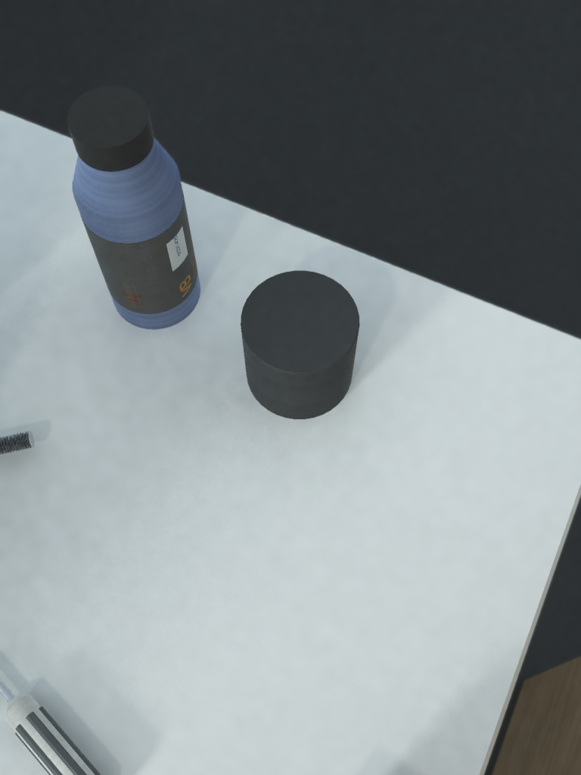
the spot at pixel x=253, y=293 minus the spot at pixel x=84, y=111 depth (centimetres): 5.1
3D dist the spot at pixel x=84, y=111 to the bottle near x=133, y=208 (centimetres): 4.0
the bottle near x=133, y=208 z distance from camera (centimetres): 32.5
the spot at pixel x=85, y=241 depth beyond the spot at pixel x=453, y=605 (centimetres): 8.0
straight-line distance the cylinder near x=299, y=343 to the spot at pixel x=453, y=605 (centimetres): 12.8
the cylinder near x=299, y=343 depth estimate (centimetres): 34.7
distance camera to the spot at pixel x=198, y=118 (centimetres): 155.3
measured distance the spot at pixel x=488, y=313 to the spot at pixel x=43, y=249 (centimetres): 22.8
